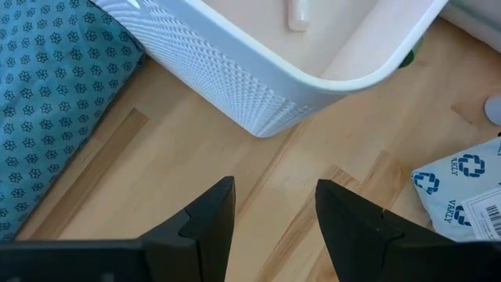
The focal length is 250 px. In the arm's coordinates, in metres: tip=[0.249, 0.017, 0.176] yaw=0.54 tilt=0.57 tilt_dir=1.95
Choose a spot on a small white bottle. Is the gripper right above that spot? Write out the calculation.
Small white bottle: pixel (300, 19)
Spot straight below the gripper: (245, 194)
Error right in the image ≈ 0.064 m
Error up in the image ≈ 0.208 m
Image right, in the arm's axes = (cos(yaw), sin(yaw)) = (cos(0.54), sin(0.54)) = (0.858, 0.514)
Image up, in the arm's axes = (-sin(yaw), cos(yaw)) = (-0.514, 0.858)
Move = error right · image right + error up · image up = 0.064 · (0.858, 0.514) + 0.208 · (-0.514, 0.858) = (-0.052, 0.211) m
Goal = tip + move = (0.249, 0.017) + (-0.052, 0.211) = (0.197, 0.228) m
Length of the move = √((-0.052)² + 0.211²) = 0.217 m
Lined up (within 0.02 m)? 0.217 ≥ 0.02, so no
